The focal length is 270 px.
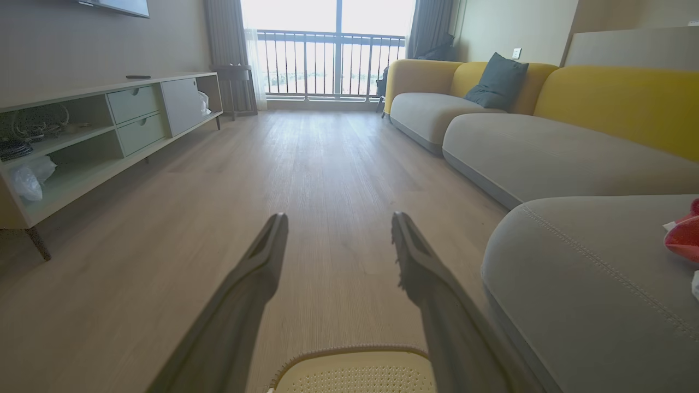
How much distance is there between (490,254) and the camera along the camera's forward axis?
2.147ft

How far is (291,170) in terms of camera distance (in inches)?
66.48

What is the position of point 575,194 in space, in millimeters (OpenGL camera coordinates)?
(756, -20, -862)

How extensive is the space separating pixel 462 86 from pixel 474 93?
0.514m

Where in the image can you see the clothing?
(683, 237)

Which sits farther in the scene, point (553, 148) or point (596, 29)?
point (596, 29)

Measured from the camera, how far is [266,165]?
1754 millimetres

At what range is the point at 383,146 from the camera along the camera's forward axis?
221.0cm

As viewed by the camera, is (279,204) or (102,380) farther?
(279,204)

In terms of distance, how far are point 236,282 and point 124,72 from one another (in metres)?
2.368

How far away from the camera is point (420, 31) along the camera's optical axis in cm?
357.1

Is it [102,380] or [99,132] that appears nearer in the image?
[102,380]

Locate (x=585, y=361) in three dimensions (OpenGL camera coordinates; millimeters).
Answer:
(377, -273, -397)

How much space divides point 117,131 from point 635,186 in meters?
1.946

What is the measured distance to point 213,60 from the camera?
3.330 m

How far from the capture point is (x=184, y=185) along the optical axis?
1.440 meters

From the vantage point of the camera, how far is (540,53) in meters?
2.035

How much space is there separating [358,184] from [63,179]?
4.201 feet
